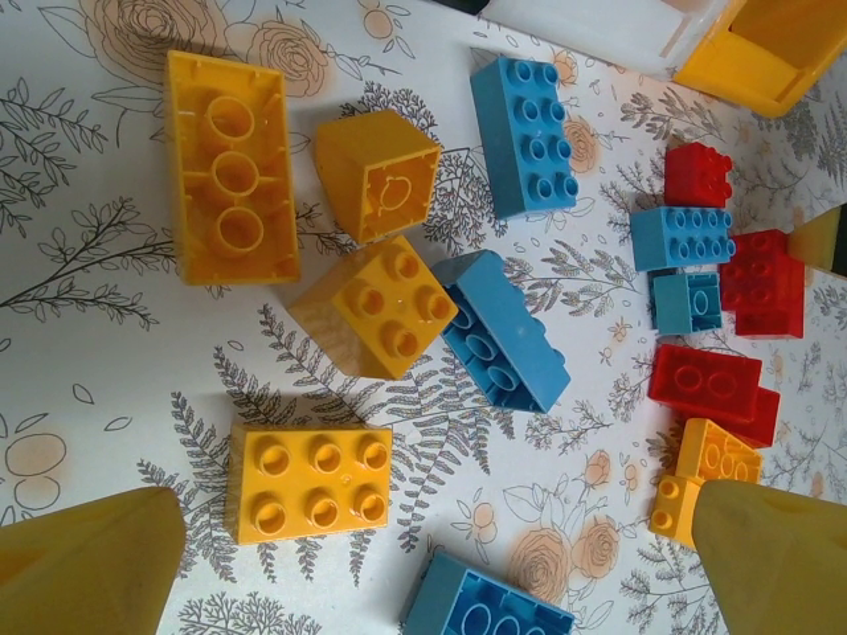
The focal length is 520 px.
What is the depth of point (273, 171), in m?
0.154
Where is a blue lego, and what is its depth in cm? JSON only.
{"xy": [671, 237], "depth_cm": 26.6}
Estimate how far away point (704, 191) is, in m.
0.283
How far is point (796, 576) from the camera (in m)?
0.069
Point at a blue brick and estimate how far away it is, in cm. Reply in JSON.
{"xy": [516, 99], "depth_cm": 21.1}
